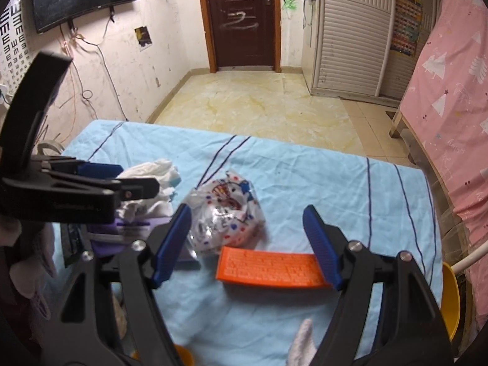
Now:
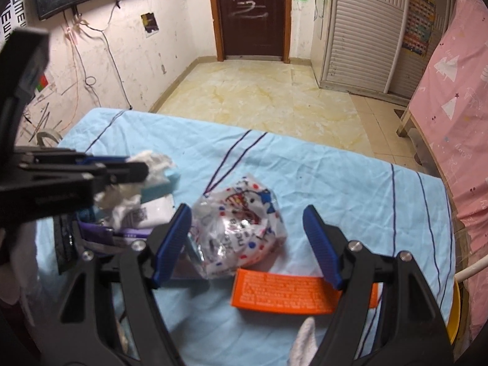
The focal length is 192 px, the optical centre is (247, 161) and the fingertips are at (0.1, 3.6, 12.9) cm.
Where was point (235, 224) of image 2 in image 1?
[219, 210]
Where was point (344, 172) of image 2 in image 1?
[319, 166]
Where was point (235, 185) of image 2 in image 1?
[219, 177]
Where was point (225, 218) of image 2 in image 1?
[212, 206]
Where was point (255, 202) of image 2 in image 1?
[236, 191]
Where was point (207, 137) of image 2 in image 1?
[198, 142]
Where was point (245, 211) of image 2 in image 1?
[228, 199]
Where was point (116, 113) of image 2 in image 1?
[116, 124]
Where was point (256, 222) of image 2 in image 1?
[237, 208]
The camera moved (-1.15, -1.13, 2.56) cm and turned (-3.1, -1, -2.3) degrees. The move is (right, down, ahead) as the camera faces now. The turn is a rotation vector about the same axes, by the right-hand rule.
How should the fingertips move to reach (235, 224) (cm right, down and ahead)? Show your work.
In image 1: (219, 210)
Lens distortion: small
Without the rotation = (219, 210) rotated by (3.1, 1, 2.3) degrees = (221, 198)
Shift in y = 198 - 224 = -26 px
Pixels from centre = 198 - 161 = 37 px
Depth = (focal length × move down - pixels from centre × move ahead) / shift = (192 × (-1.13) - 37 × 2.56) / (-26) = (-216.96 - 94.72) / (-26) = -311.68 / (-26) = 12.0 cm
Right of the camera ≈ -0.8 cm
Down from the camera ≈ 4.1 cm
From the fingertips = (right, down, depth) - fingertips = (-0.8, 4.1, 12.0) - (0.1, 3.6, 12.9) = (-0.9, 0.5, -0.9) cm
If I closed now, would that point be between the fingertips? yes
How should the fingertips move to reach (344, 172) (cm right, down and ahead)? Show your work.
In image 1: (319, 166)
Lens distortion: too large to triangulate
Depth by eye ≈ 15.7 cm
Right of the camera ≈ 8.8 cm
Down from the camera ≈ 1.0 cm
From the fingertips = (right, down, depth) - fingertips = (8.8, 1.0, 15.7) - (0.1, 3.6, 12.9) = (8.7, -2.6, 2.8) cm
If I closed now, would that point be between the fingertips? no
